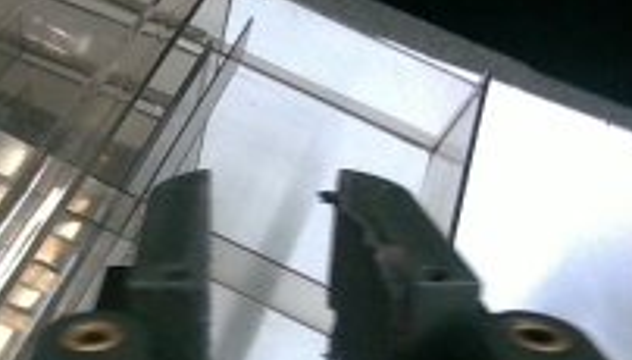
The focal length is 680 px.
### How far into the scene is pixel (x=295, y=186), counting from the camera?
It's about 274 mm away.

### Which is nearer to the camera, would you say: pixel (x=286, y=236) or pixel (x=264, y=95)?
Pixel (x=286, y=236), I think.

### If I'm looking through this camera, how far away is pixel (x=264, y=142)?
Depth: 284 mm.

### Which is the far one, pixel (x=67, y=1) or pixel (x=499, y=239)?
Pixel (x=499, y=239) lies farther out.

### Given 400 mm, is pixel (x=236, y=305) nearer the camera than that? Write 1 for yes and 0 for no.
1

